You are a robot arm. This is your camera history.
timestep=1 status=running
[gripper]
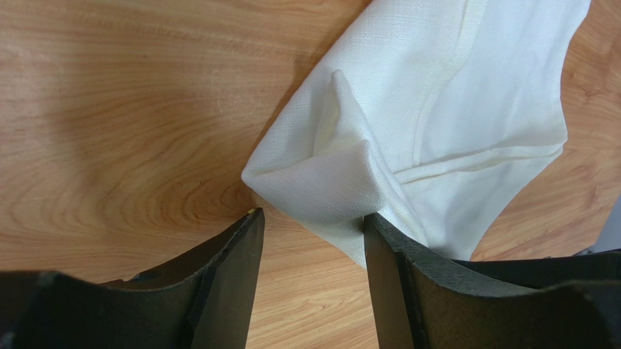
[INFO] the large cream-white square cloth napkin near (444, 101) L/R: Right.
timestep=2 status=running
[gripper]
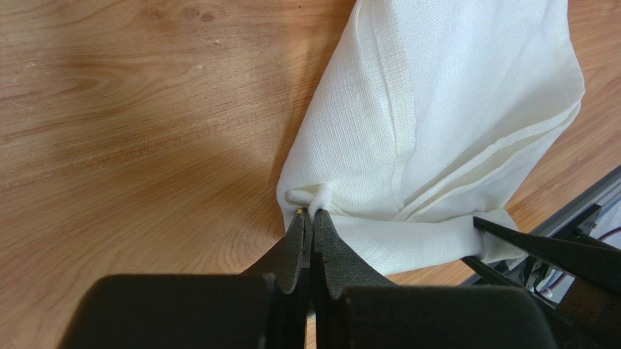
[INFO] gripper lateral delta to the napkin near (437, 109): Right by 7.3 centimeters.
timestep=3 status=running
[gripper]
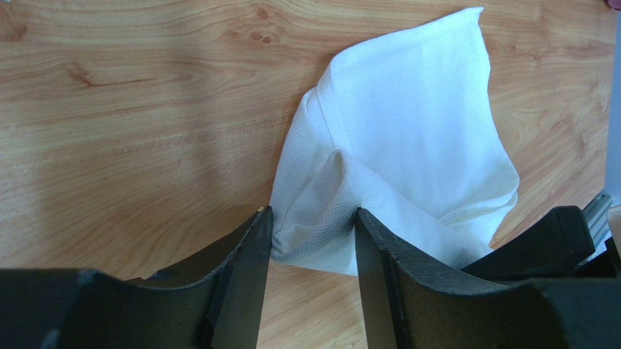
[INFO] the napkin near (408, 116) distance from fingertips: 10.6 centimeters.
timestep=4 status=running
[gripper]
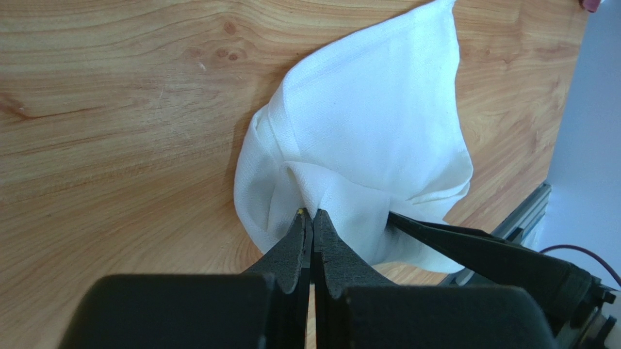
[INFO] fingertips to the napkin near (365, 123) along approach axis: 7.7 centimeters.
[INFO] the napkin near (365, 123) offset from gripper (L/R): Right by 3.3 centimeters.
